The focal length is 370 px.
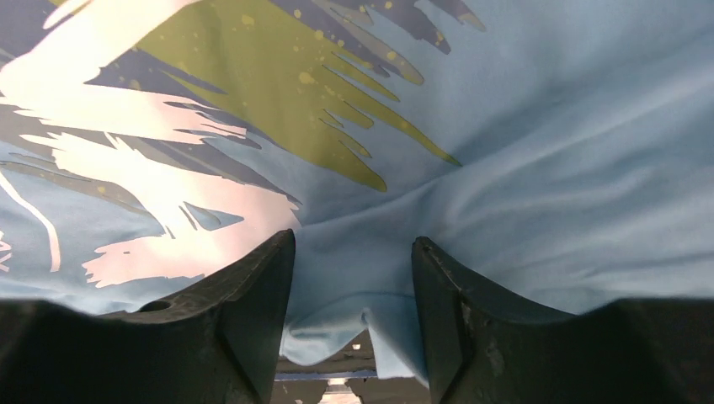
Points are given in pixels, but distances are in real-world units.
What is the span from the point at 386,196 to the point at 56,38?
0.461 ft

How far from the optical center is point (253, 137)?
0.486 feet

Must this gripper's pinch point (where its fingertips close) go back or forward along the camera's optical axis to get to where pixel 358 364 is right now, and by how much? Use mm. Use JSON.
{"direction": "forward", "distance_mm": 69}

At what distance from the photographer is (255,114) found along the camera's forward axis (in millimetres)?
143

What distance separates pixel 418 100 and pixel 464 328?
8.4 cm

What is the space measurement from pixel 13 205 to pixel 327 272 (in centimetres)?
16.5

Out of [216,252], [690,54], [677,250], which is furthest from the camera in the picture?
[216,252]

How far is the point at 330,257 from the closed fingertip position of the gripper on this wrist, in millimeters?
17

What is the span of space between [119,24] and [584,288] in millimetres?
215

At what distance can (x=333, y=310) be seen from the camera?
147mm

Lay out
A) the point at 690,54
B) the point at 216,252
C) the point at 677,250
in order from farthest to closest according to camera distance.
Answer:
the point at 216,252 → the point at 677,250 → the point at 690,54

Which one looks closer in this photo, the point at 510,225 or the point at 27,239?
the point at 510,225

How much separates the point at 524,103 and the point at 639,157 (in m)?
0.04

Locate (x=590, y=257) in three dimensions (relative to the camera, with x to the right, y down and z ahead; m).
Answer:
(0.096, 0.022, 0.149)

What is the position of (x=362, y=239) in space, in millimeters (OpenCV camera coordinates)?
(1, 16, 161)

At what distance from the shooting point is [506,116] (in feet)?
0.43

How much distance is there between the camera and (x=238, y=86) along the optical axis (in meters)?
0.14

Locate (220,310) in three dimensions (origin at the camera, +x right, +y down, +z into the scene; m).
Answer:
(-0.028, 0.022, 0.073)

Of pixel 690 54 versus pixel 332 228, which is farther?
pixel 332 228

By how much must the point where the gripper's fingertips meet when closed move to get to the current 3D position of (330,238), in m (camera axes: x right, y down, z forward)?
(-0.010, -0.001, 0.015)

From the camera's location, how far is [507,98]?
127mm

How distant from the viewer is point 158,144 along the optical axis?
0.15 metres

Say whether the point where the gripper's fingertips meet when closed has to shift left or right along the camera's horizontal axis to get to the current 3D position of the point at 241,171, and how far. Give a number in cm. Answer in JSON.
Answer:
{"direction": "left", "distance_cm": 4.8}

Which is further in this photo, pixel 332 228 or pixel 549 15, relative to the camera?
pixel 332 228

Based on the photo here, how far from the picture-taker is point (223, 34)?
12.8 centimetres

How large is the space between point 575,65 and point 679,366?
0.11 meters

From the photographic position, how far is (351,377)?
0.23m
